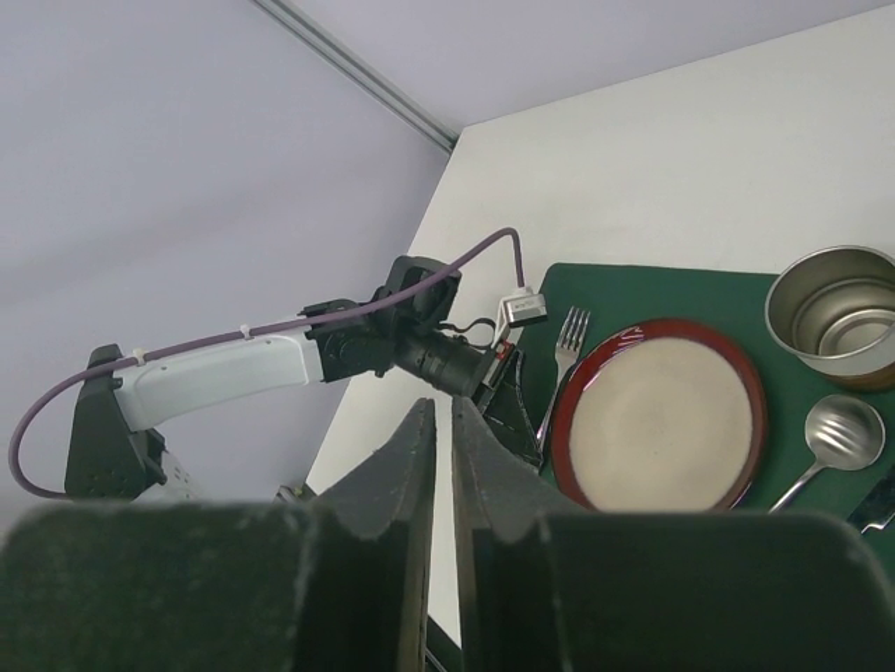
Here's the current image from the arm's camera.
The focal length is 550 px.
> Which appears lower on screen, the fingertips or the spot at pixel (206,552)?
The spot at pixel (206,552)
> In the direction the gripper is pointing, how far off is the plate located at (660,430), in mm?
Approx. 158 millimetres
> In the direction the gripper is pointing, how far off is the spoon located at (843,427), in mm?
Approx. 102 millimetres
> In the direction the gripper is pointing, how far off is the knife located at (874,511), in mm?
Approx. 55 millimetres
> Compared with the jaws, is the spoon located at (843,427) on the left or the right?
Right
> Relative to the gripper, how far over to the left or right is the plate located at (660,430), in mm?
183 millimetres right
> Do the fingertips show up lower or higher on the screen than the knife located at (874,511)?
Higher
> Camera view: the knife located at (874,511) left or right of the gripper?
Right
